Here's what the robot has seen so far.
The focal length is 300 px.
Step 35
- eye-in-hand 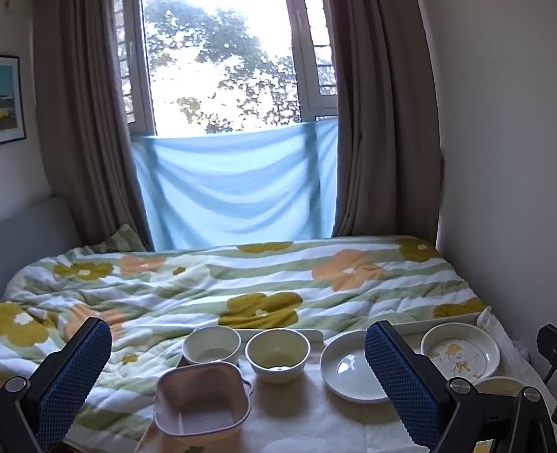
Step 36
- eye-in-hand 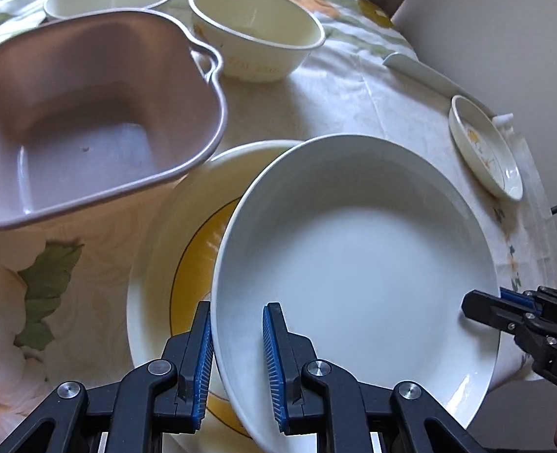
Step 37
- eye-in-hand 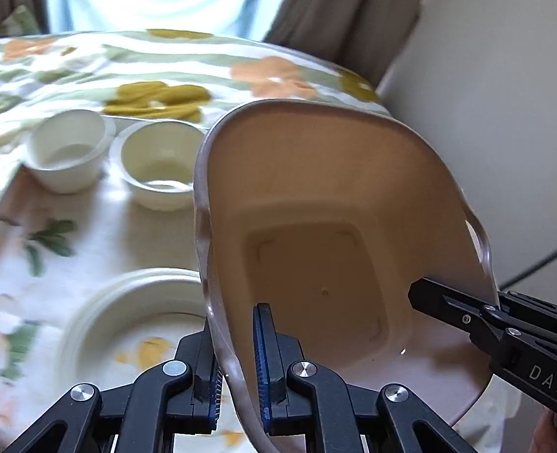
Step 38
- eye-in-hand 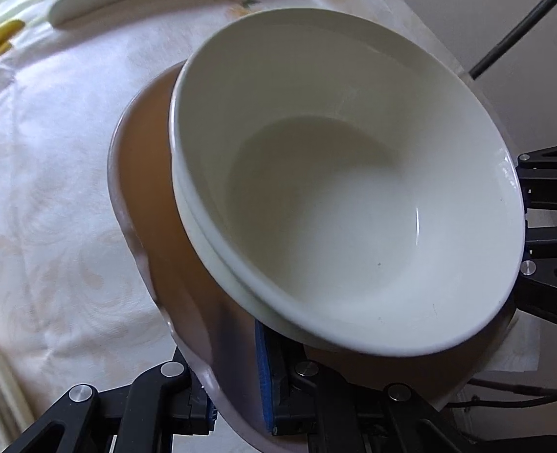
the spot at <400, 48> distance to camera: 101 millimetres.
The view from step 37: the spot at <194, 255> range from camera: 294 millimetres.
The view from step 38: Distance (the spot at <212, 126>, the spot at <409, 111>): 84 millimetres.
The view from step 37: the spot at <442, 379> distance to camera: 126 millimetres.
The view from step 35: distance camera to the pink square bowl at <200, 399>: 450 millimetres.
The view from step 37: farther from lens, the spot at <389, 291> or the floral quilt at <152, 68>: The floral quilt at <152, 68>.
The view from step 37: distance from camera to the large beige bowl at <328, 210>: 169 millimetres.
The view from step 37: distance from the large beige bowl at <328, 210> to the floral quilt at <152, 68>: 869 millimetres.
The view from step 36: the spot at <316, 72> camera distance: 275 millimetres.
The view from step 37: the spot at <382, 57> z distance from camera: 1178 millimetres.
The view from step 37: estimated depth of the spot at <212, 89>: 784 millimetres.
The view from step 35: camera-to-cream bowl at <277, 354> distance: 528 millimetres.
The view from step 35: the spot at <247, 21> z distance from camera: 1405 millimetres.
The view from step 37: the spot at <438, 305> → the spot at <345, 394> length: 106 millimetres.
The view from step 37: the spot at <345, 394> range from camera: 68 millimetres.
